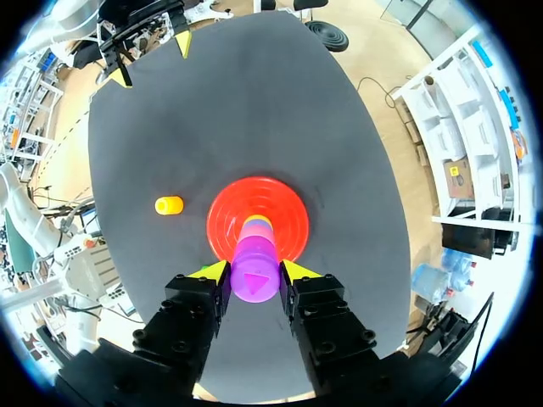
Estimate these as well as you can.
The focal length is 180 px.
Query: Range to the surface at column 263, row 153 (inches)? Digits only.
Result: 12.0
Query: Range to the surface at column 165, row 150 (inches)? Digits only.
Result: 12.2
Query: Range to the surface at column 394, row 232 (inches)? Digits only.
Result: 11.6
Query: Range to the surface at column 354, row 293 (inches)? Digits only.
Result: 11.7
Query: Range to the surface at column 361, row 64 (inches)? Digits only.
Result: 39.5
Query: Range to the surface at column 224, row 57 (inches)? Digits only.
Result: 12.1
Query: Is the gap between the camera and the surface at column 184, row 268 smaller than 8 inches?
Result: No.
Query: Q: distance between the surface at column 394, row 232 and the surface at column 263, row 153 (inches)? Digits only.
Result: 12.3
